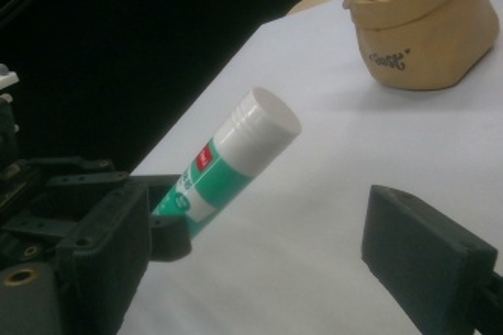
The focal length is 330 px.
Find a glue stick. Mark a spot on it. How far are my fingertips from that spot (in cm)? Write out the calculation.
Where the fingertips would meet: at (252, 207), depth ~ 11.2 cm
Glue stick: at (259, 129), depth ~ 12.2 cm
Forward = object depth - fingertip depth = 12.2 - 11.2 = 1.0 cm
Right of the fingertips ~ 0.4 cm
Down from the fingertips ~ -2.8 cm
Distance = sqrt(forward**2 + right**2 + down**2) = sqrt(1.0**2 + 0.4**2 + (-2.8)**2) = 3.0 cm
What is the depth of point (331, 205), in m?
0.23
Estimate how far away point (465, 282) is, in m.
0.07
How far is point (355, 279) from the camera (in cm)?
18.1
